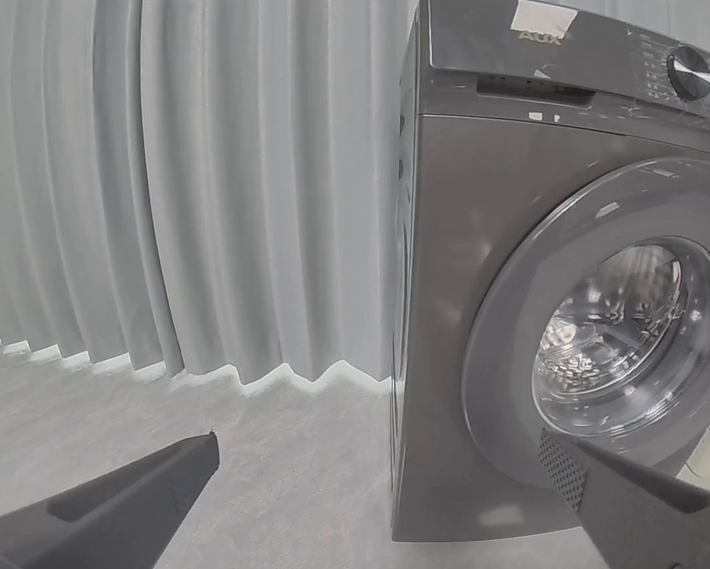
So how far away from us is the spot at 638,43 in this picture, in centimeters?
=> 23.2 centimeters
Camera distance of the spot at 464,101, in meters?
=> 0.280 meters
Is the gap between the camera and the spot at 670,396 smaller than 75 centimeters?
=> Yep
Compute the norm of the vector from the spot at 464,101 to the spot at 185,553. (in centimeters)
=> 86.3 centimeters
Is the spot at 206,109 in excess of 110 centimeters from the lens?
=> Nope
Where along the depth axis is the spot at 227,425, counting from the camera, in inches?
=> 34.6 inches
